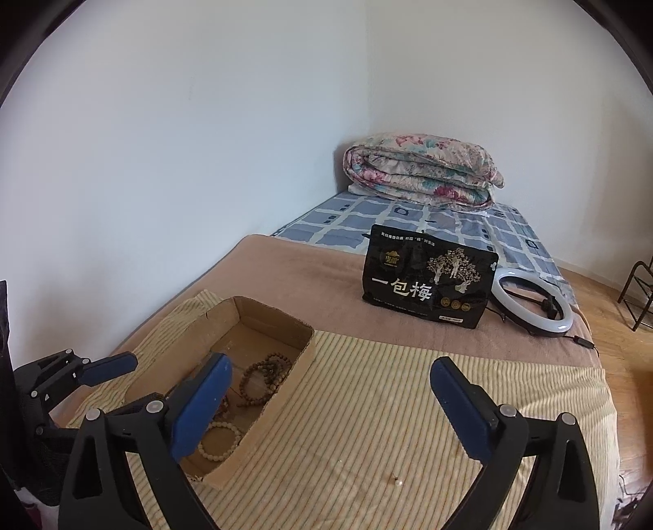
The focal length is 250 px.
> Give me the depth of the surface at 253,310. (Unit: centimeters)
39.5 cm
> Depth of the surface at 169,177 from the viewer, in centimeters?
41.6 cm
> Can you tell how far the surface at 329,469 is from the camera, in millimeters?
232 mm
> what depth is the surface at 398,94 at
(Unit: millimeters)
1155 mm
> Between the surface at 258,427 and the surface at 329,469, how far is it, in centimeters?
9.7 cm
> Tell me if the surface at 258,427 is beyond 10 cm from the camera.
yes
